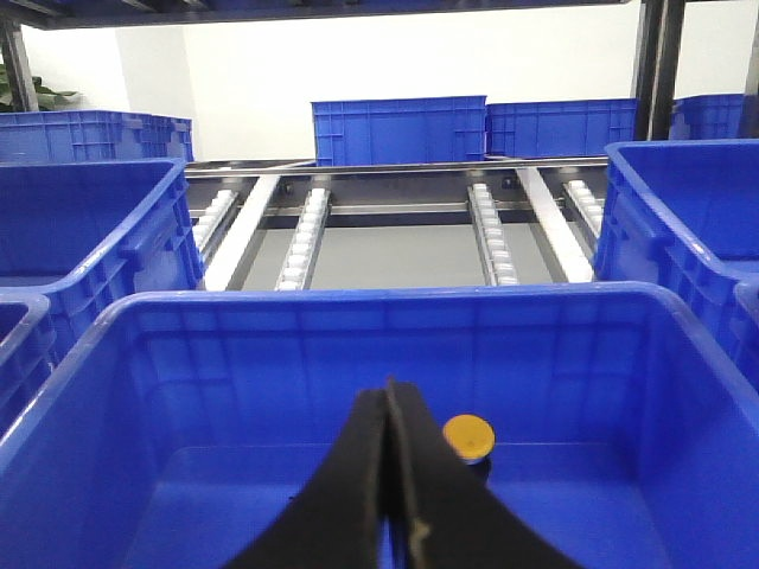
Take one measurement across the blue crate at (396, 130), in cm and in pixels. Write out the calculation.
Actual size ≈ 42.2 cm
Edges: (315, 134), (484, 128)
Size in the image = √((484 − 315)² + (134 − 128)²) = 169 px
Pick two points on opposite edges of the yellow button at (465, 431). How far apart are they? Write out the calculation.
Actual size ≈ 3.7 cm
Edges: (452, 418), (488, 454)
Size in the image = √((488 − 452)² + (454 − 418)²) = 51 px
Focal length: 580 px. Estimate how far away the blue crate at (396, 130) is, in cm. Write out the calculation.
Distance = focal length × actual size ÷ size in the image = 580 × 42.2 ÷ 169 = 144.8 cm
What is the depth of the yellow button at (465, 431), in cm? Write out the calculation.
Distance = focal length × actual size ÷ size in the image = 580 × 3.7 ÷ 51 = 42.1 cm
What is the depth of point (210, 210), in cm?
102.0
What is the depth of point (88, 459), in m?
0.399
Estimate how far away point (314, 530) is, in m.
0.069
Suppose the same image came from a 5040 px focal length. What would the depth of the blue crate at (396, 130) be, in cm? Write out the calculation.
Distance = focal length × actual size ÷ size in the image = 5040 × 42.2 ÷ 169 = 1258.5 cm
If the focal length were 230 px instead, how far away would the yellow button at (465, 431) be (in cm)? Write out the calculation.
Distance = focal length × actual size ÷ size in the image = 230 × 3.7 ÷ 51 = 16.7 cm
